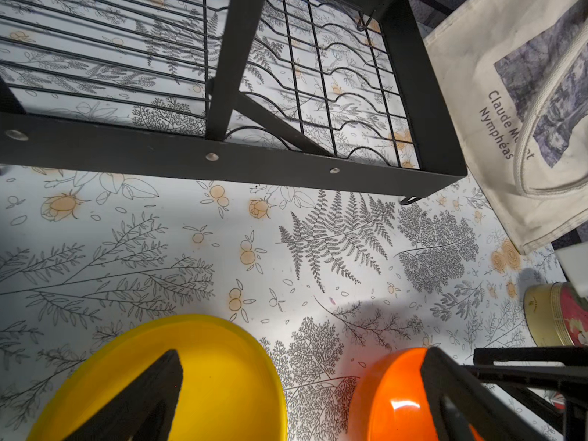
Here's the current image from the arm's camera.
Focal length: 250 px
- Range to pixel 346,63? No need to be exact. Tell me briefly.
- Roughly 337 millimeters from the viewpoint.
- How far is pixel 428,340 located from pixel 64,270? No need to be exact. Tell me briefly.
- Roughly 320 millimeters.
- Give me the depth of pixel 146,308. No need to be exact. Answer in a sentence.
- It's roughly 175 millimeters from the lens.
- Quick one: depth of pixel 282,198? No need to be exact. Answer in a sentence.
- It's roughly 243 millimeters from the lens.
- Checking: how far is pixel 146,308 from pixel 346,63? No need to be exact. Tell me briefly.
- approx 352 millimeters
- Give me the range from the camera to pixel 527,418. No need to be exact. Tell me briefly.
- Maybe 280 millimeters.
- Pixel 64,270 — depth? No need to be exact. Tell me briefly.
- Maybe 165 millimeters.
